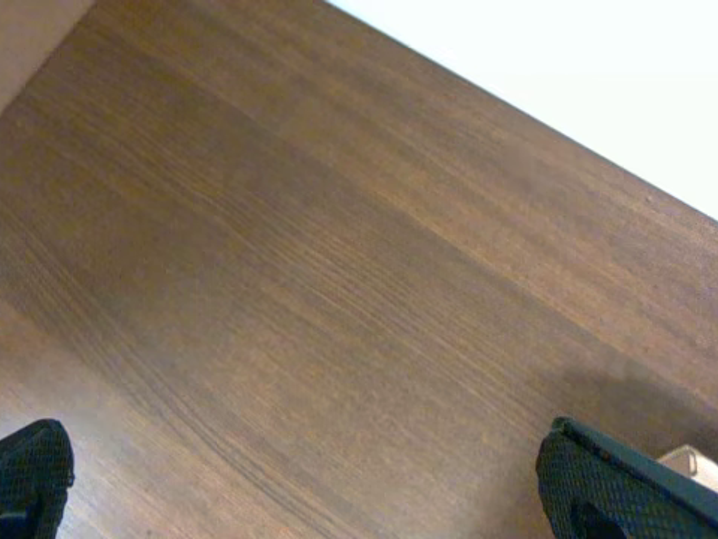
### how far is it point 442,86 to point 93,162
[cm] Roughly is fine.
That's roughly 35 cm.

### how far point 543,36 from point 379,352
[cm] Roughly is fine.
Around 29 cm.

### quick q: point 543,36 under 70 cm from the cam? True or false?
true

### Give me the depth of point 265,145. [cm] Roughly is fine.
The depth is 46 cm.

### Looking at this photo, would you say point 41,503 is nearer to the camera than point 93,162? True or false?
true

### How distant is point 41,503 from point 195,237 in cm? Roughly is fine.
approx 38 cm

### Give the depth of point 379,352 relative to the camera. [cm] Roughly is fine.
Depth: 43 cm.

